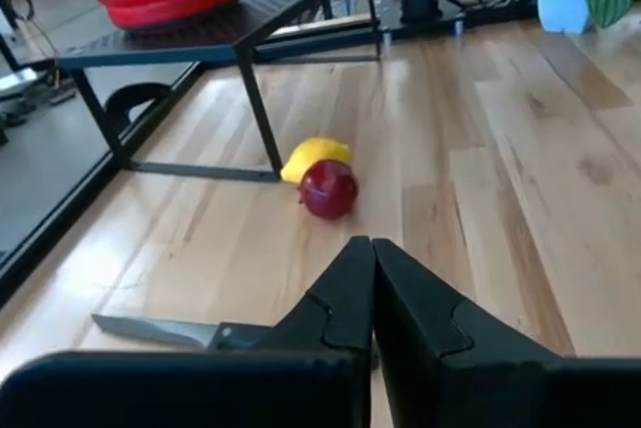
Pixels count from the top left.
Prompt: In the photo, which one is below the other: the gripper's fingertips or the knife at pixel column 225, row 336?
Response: The knife at pixel column 225, row 336

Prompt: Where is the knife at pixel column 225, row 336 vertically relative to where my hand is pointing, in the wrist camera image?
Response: Down by 13 centimeters

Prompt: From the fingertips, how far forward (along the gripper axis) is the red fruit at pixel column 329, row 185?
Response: 24 centimeters

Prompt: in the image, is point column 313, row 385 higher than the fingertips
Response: No

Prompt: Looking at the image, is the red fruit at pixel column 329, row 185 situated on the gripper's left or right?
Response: Left

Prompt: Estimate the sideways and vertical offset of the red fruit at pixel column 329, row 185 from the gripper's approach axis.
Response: Left by 1 centimeter, down by 7 centimeters

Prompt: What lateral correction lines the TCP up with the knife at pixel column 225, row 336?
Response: Left by 8 centimeters

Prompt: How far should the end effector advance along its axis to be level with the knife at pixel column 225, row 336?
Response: 14 centimeters

